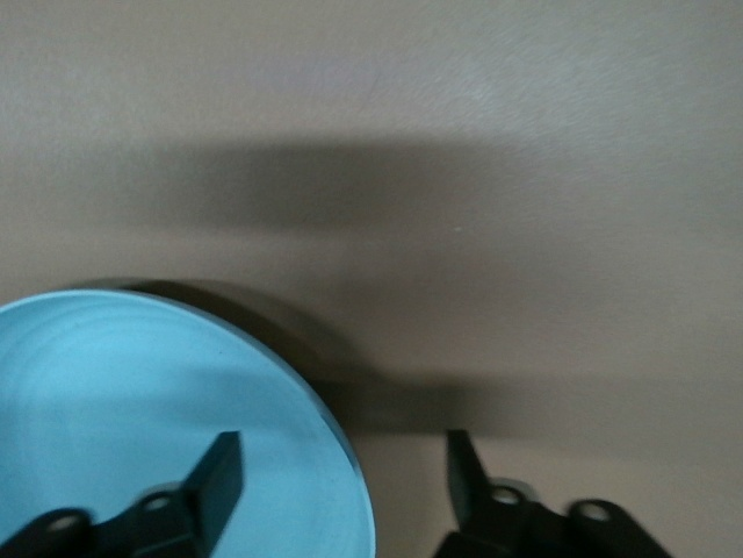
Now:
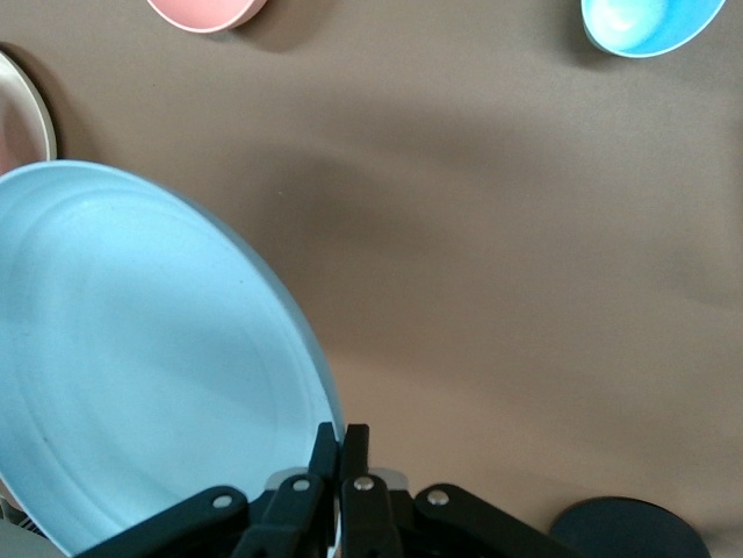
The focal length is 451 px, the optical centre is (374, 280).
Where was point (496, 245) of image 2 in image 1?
[408, 362]
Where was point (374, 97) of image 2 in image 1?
[28, 83]
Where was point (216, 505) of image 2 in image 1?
on the gripper
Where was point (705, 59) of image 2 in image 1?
out of view
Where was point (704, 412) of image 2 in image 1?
out of view
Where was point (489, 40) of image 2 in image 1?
out of view
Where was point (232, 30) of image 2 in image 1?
out of view
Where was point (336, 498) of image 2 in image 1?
on the gripper
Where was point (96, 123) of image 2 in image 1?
out of view
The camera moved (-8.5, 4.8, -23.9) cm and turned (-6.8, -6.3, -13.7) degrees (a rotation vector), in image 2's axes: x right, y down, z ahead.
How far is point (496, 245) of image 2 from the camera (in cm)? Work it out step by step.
Same point in image 1: (408, 362)
Lens distortion: small
Without the rotation = (408, 362) rotated by (6.8, 6.3, 13.7) degrees = (443, 320)
Disparity in y = 320 - 245 = 75 px
Pixels from centre = 320 - 280 = 40 px
Depth = (focal length × move down - pixels from centre × move ahead) / disparity = (451 × 4.8 - 40 × (-23.9)) / 75 = (2164.8 - (-956)) / 75 = 3120.8 / 75 = 41.6 cm
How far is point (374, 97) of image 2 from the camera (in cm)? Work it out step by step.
Same point in image 1: (28, 83)
Lens distortion: small
Without the rotation = (28, 83) rotated by (6.8, 6.3, 13.7) degrees = (141, -40)
Disparity in x = 141 - 374 = -233 px
Pixels from centre = 141 - 374 = -233 px
Depth = (focal length × move right - pixels from centre × move ahead) / disparity = (451 × (-8.5) - (-233) × (-23.9)) / (-233) = (-3833.5 - 5568.7) / (-233) = -9402.2 / (-233) = 40.4 cm
